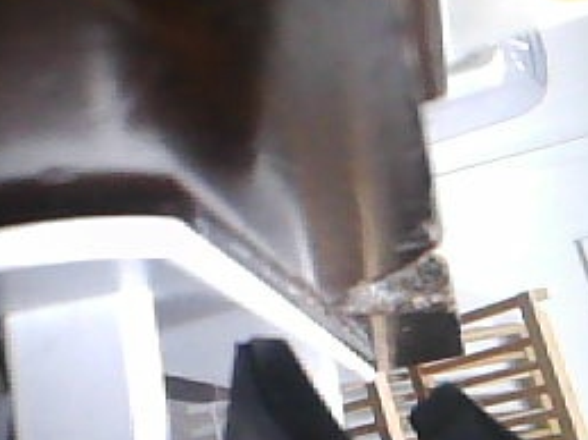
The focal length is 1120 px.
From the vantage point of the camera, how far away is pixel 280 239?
13.2 cm

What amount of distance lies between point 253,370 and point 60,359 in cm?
2.0

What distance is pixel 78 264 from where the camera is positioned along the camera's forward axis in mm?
91

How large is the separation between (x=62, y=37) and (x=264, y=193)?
43 mm

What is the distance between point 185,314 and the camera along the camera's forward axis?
12.5cm

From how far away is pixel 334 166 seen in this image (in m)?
0.116

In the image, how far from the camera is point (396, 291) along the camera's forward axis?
0.203 meters

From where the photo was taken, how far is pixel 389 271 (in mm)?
182

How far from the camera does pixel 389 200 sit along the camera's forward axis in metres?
0.138

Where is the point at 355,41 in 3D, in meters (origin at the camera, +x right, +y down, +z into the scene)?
(0.005, -0.014, 0.089)

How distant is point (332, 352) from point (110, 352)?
0.116 meters

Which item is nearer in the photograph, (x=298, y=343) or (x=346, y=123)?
(x=346, y=123)

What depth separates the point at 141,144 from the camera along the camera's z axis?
0.306 feet

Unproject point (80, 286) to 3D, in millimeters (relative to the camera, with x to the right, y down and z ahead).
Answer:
(-18, 6, 96)

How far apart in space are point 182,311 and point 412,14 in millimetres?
47

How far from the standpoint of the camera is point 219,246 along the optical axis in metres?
0.115

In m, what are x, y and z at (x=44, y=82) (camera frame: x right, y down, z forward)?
(-0.018, -0.010, 0.080)

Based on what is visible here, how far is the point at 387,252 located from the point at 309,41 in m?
0.083
